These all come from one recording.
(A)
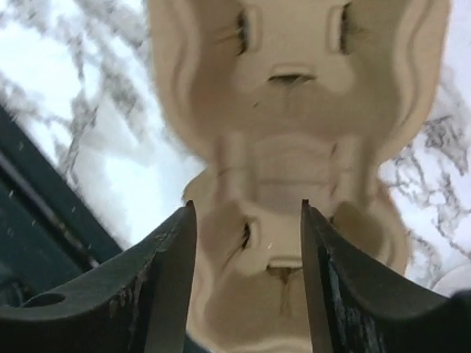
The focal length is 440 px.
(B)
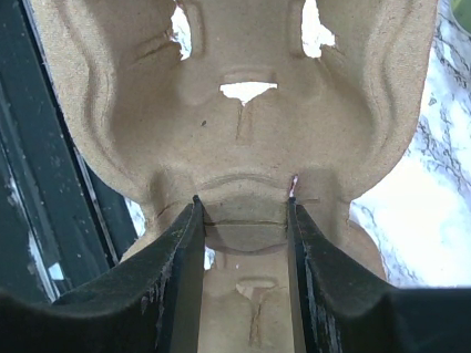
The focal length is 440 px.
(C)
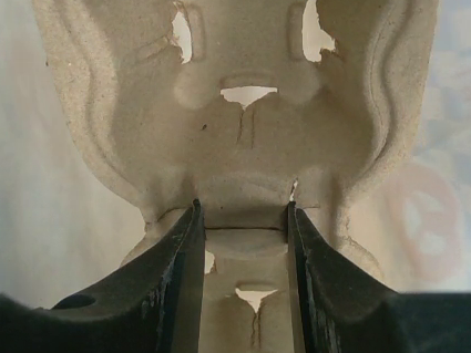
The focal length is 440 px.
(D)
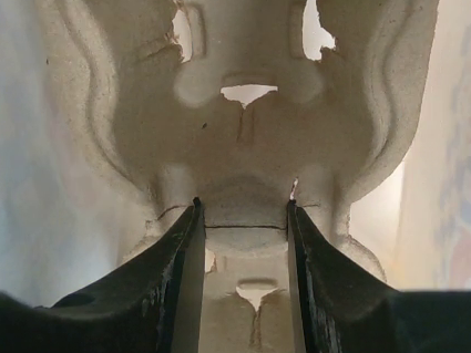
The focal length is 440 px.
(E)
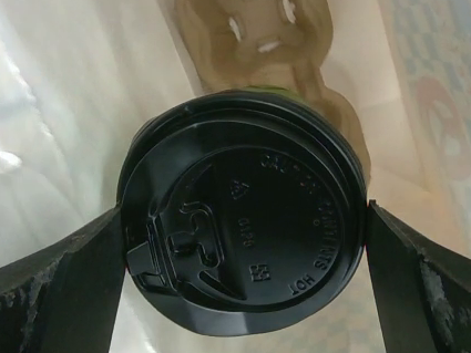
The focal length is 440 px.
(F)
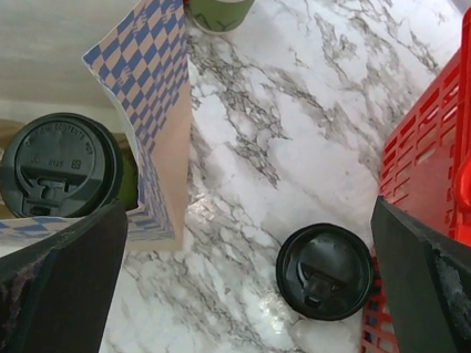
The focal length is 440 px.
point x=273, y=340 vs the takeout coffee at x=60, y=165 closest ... the takeout coffee at x=60, y=165
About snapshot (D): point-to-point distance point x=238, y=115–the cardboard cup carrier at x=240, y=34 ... 29 mm
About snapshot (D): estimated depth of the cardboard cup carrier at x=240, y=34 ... 152 mm
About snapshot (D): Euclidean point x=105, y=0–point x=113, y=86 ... 24 mm
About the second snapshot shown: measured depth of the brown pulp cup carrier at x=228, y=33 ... 153 mm
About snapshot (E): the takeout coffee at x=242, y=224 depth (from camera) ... 141 mm
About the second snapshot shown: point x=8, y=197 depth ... 425 mm
